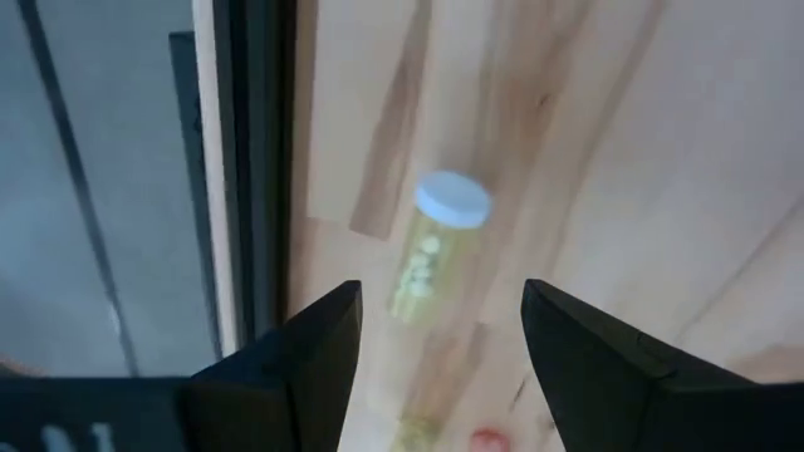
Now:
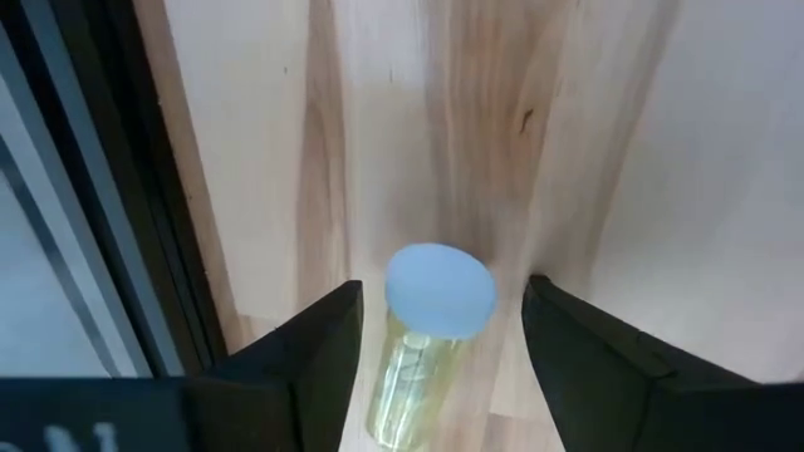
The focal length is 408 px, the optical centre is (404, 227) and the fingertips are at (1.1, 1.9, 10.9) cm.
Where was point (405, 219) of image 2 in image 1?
[449, 151]
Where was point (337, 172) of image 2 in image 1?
[409, 117]
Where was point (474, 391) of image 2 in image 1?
[468, 303]
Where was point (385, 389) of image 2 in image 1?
[401, 285]
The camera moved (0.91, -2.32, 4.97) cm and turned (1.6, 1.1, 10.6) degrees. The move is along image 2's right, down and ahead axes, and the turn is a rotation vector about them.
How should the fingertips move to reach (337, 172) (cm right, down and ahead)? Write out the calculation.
Same point in image 1: (409, 117)
Lens distortion: small
With the camera's turn undone = (409, 117) rotated by (-1.6, -1.1, -10.6) degrees = (382, 131)
Disparity in x = 382 - 337 = 45 px
Pixels from centre = 382 - 404 = -22 px
Depth = (focal length × move right - pixels from centre × move ahead) / disparity = (408 × 0.91 - (-22) × 4.97) / 45 = (371.28 - (-109.34)) / 45 = 480.62 / 45 = 10.7 cm
Right of the camera = (x - centre x) × depth / focal length = (337 - 404) × 10.7 / 408 = -1.8 cm
Down from the camera = (y - centre y) × depth / focal length = (172 - 227) × 10.7 / 408 = -1.4 cm
Offset = (right, down, depth) - fingertips = (-1.8, -1.4, 10.7) - (1.1, 1.9, 10.9) = (-2.9, -3.3, -0.2) cm
Would the fingertips close on that exact spot? no
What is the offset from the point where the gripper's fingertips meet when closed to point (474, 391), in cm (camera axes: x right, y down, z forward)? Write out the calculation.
Same point in image 1: (468, 303)
Lens distortion: small
With the camera's turn undone = (468, 303) rotated by (-1.6, -1.1, -10.6) degrees = (474, 302)
Disparity in y = 302 - 391 = -89 px
Pixels from centre = 302 - 227 = 75 px
Depth = (focal length × move down - pixels from centre × move ahead) / disparity = (408 × (-2.32) - 75 × 4.97) / (-89) = (-946.56 - 372.75) / (-89) = -1319.31 / (-89) = 14.8 cm
Right of the camera = (x - centre x) × depth / focal length = (474 - 404) × 14.8 / 408 = 2.5 cm
Down from the camera = (y - centre y) × depth / focal length = (391 - 227) × 14.8 / 408 = 5.9 cm
Offset = (right, down, depth) - fingertips = (2.5, 5.9, 14.8) - (1.1, 1.9, 10.9) = (1.4, 4.0, 3.9) cm
Would the fingertips close on that exact spot? no
